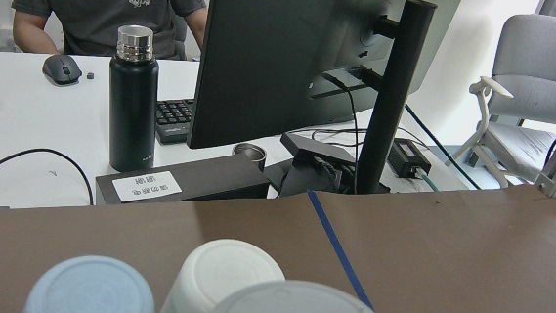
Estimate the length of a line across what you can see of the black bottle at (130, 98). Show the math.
Real span ~ 6.7 cm
Edges: (109, 98), (156, 98)
Apparent span = 156 - 109 = 47 px
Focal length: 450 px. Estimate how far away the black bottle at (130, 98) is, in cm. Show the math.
Depth = focal length * real span / apparent span = 450 * 6.7 / 47 = 64.1 cm
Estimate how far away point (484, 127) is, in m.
1.825
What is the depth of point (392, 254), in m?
0.503
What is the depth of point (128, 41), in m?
0.626
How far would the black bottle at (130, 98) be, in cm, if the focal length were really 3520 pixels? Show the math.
Depth = focal length * real span / apparent span = 3520 * 6.7 / 47 = 501.8 cm
